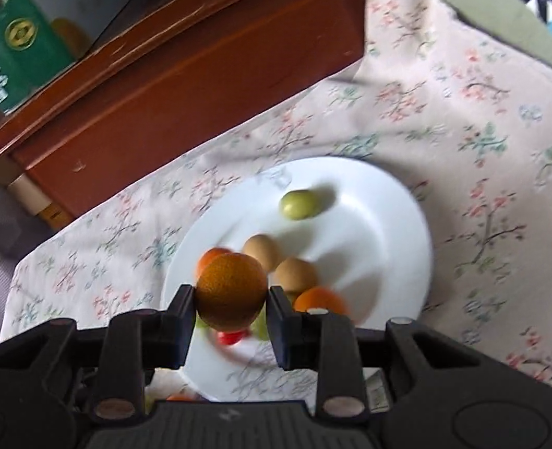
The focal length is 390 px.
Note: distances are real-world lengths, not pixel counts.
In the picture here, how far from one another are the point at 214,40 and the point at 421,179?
220 millimetres

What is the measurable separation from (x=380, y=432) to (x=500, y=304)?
0.183m

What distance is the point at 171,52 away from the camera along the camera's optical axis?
0.327 meters

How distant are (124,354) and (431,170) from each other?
264mm

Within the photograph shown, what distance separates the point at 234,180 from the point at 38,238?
1.471ft

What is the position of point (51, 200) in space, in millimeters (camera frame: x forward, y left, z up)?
(418, 272, 27)

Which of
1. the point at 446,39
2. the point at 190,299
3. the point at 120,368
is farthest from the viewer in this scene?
the point at 446,39

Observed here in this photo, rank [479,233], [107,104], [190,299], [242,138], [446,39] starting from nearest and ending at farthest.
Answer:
[190,299] → [479,233] → [446,39] → [107,104] → [242,138]

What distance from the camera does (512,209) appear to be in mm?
231

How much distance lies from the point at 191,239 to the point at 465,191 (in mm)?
223

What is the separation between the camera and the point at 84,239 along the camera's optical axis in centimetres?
42.1

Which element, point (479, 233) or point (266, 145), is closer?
point (479, 233)

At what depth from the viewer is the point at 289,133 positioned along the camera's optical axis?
37.9cm

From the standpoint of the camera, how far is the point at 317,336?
0.099m

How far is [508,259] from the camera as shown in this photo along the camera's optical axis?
0.696 feet

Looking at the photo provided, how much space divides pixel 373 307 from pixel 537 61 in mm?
179

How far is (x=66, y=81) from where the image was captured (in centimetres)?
30.4

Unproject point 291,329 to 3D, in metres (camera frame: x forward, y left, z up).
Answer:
(0.102, -0.005, -0.028)

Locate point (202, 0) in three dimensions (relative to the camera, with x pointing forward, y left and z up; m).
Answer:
(0.286, 0.058, 0.189)

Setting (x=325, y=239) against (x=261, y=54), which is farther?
(x=261, y=54)

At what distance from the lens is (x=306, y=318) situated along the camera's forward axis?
4.08 inches

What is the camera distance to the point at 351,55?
368mm

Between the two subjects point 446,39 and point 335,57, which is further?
point 335,57
